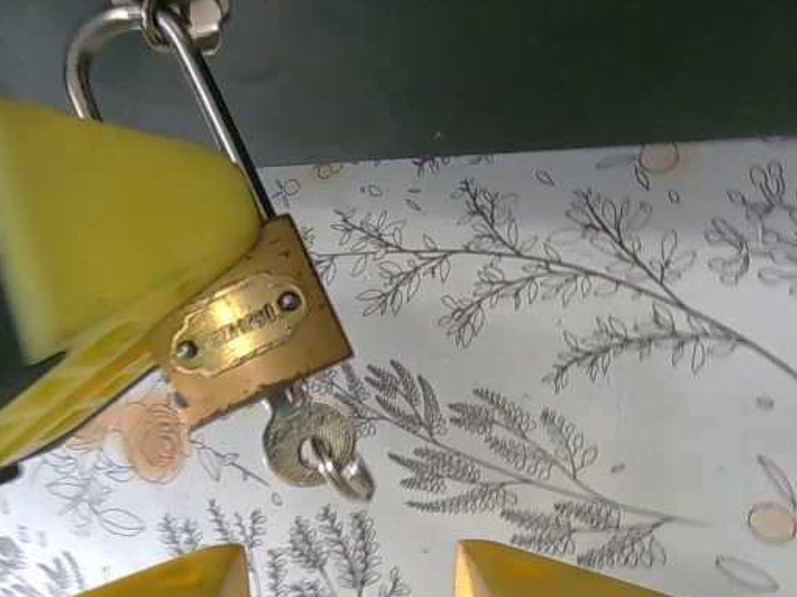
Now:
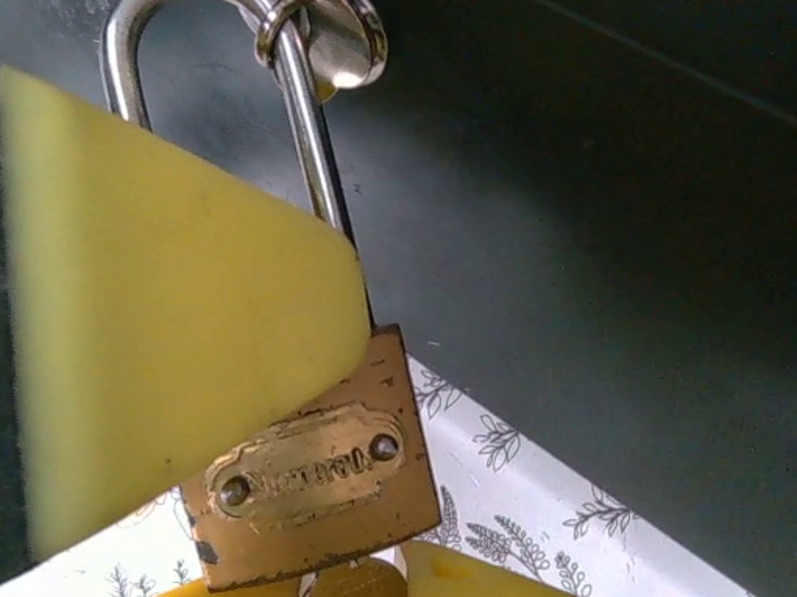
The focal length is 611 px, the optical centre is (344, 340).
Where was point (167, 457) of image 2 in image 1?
moved
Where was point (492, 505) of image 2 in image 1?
[467, 379]
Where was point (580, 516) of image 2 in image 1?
[558, 368]
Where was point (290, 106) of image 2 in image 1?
moved
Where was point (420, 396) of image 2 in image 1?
[382, 297]
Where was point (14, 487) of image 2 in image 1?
moved
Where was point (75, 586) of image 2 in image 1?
[139, 542]
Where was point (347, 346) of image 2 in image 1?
moved
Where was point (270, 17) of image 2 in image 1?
moved
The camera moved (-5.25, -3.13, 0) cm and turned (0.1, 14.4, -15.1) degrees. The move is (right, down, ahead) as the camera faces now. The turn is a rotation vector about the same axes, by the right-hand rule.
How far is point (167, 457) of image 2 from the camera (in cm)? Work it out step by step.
Match in image 1: it moved, so can't triangulate
Depth by eye ≈ 4.8 cm
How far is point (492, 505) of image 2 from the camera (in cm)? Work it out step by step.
Match in image 1: (467, 379)
Lens distortion: small
Without the rotation = (467, 379) rotated by (-0.1, -14.4, 15.1) degrees = (299, 390)
Parallax in x = 299 − 492 = -193 px
Pixels from centre = 299 − 344 = -45 px
Depth = (focal length × move right − pixels from centre × move ahead) / parallax = (611 × (-5.25) − (-45) × 0) / (-193) = (-3207.75 − 0) / (-193) = -3207.75 / (-193) = 16.6 cm
